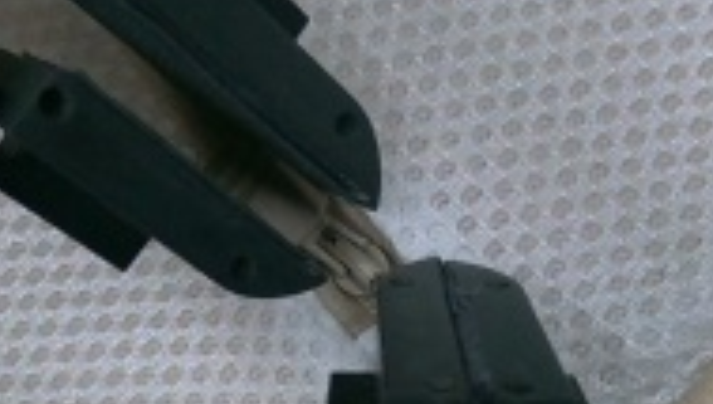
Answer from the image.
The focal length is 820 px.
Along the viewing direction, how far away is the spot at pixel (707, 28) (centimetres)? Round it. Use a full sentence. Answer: Measured from the camera, the spot at pixel (707, 28) is 11 centimetres away.
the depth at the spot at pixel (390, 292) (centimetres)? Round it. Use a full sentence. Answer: The spot at pixel (390, 292) has a depth from the camera of 9 centimetres.
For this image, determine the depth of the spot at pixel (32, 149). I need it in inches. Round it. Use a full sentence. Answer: From the lens, the spot at pixel (32, 149) is about 3 inches away.
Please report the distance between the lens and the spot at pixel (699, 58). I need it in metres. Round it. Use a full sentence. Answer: The camera is separated from the spot at pixel (699, 58) by 0.11 metres.
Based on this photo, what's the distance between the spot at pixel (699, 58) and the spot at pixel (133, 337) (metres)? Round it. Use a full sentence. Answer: As the crow flies, the spot at pixel (699, 58) to the spot at pixel (133, 337) is 0.09 metres.
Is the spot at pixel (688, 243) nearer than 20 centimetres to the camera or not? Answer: yes
